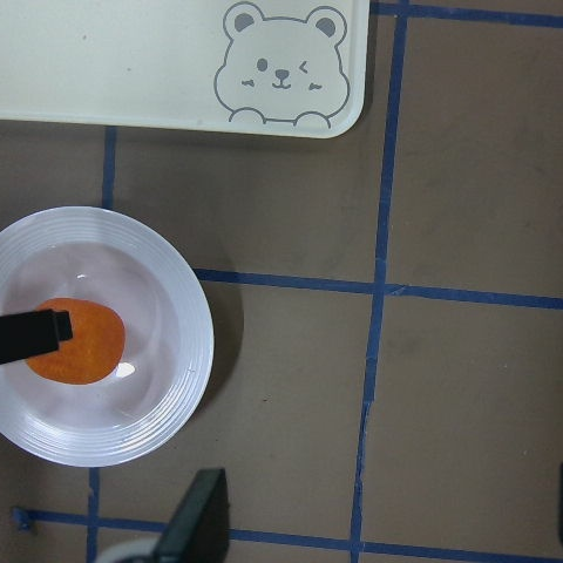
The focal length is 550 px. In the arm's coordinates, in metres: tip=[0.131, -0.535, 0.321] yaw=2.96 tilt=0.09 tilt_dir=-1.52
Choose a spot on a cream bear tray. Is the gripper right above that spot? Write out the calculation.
Cream bear tray: pixel (270, 67)
Where the gripper would land: (372, 338)
Error right in the image ≈ -0.082 m
Error up in the image ≈ 0.237 m
Image right, in the arm's axes = (cos(yaw), sin(yaw)) = (cos(2.96), sin(2.96)) = (-0.984, 0.181)
Image up, in the arm's axes = (-sin(yaw), cos(yaw)) = (-0.181, -0.984)
Move = error right × image right + error up × image up = -0.082 × (-0.984, 0.181) + 0.237 × (-0.181, -0.984) = (0.038, -0.248) m
Goal = tip + move = (0.131, -0.535) + (0.038, -0.248) = (0.169, -0.783) m
Length of the move = √(0.038² + (-0.248)²) = 0.251 m
Lined up (within 0.02 m)? 0.251 ≥ 0.02, so no
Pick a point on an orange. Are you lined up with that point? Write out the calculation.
Orange: pixel (87, 358)
Where the gripper would land: (372, 338)
Error right in the image ≈ -0.225 m
Error up in the image ≈ -0.003 m
Image right, in the arm's axes = (cos(yaw), sin(yaw)) = (cos(2.96), sin(2.96)) = (-0.984, 0.181)
Image up, in the arm's axes = (-sin(yaw), cos(yaw)) = (-0.181, -0.984)
Move = error right × image right + error up × image up = -0.225 × (-0.984, 0.181) + (-0.003) × (-0.181, -0.984) = (0.222, -0.038) m
Goal = tip + move = (0.131, -0.535) + (0.222, -0.038) = (0.353, -0.573) m
Length of the move = √(0.222² + (-0.038)²) = 0.225 m
Lined up (within 0.02 m)? 0.225 ≥ 0.02, so no
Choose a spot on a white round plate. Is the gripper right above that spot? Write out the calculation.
White round plate: pixel (95, 255)
Where the gripper would land: (372, 338)
Error right in the image ≈ -0.235 m
Error up in the image ≈ 0.080 m
Image right, in the arm's axes = (cos(yaw), sin(yaw)) = (cos(2.96), sin(2.96)) = (-0.984, 0.181)
Image up, in the arm's axes = (-sin(yaw), cos(yaw)) = (-0.181, -0.984)
Move = error right × image right + error up × image up = -0.235 × (-0.984, 0.181) + 0.080 × (-0.181, -0.984) = (0.217, -0.121) m
Goal = tip + move = (0.131, -0.535) + (0.217, -0.121) = (0.348, -0.656) m
Length of the move = √(0.217² + (-0.121)²) = 0.248 m
Lined up (within 0.02 m)? 0.248 ≥ 0.02, so no
